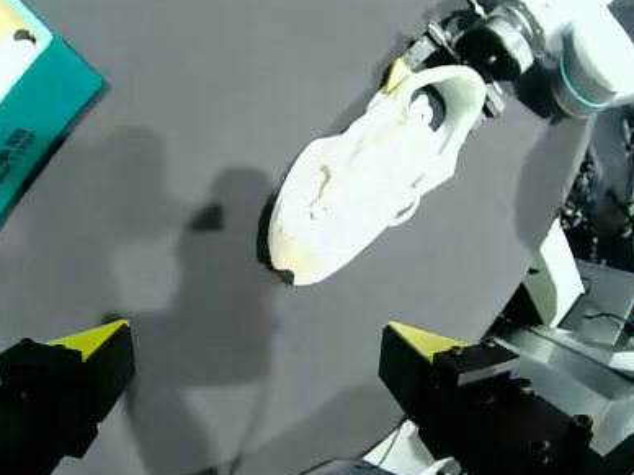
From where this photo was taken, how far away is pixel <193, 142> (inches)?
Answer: About 13.2 in.
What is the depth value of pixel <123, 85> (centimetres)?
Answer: About 30.0 cm.
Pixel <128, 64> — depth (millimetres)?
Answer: About 297 mm.
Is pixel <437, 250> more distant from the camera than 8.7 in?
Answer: Yes.
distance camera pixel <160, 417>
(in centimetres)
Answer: About 37.4 cm.
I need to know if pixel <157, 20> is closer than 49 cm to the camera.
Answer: Yes.
